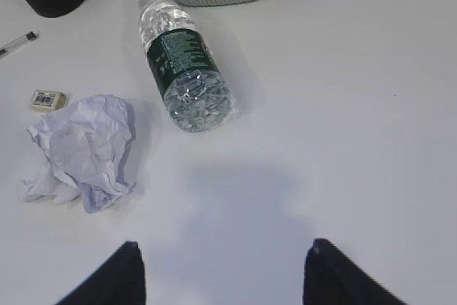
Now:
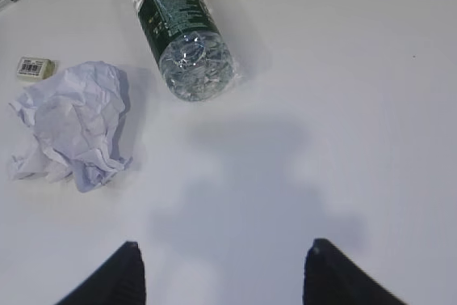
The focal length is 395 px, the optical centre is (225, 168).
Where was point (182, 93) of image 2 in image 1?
[184, 124]
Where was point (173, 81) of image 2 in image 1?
[176, 113]
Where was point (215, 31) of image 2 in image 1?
[216, 70]
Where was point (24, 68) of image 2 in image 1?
[38, 100]
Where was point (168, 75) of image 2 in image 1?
[172, 108]
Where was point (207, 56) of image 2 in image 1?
[208, 91]
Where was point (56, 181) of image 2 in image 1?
[63, 204]
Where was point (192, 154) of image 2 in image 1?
[192, 180]
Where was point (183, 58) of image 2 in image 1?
[186, 93]
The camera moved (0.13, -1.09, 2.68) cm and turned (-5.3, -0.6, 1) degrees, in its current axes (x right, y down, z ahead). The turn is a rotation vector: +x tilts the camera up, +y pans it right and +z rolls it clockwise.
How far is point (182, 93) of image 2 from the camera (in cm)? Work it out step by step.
Same point in image 1: (184, 124)
Lens distortion: small
With the camera's turn undone = (184, 124) rotated by (5.3, 0.6, -1) degrees = (187, 87)
Disparity in y = 87 − 93 = -6 px, too small to triangulate
Depth by eye ≈ 33.6 cm
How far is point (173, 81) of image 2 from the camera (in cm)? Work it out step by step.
Same point in image 1: (176, 113)
Lens distortion: small
With the camera's turn undone = (176, 113) rotated by (5.3, 0.6, -1) degrees = (178, 76)
Disparity in x = 178 − 173 = 5 px, too small to triangulate
Depth by eye ≈ 32.1 cm
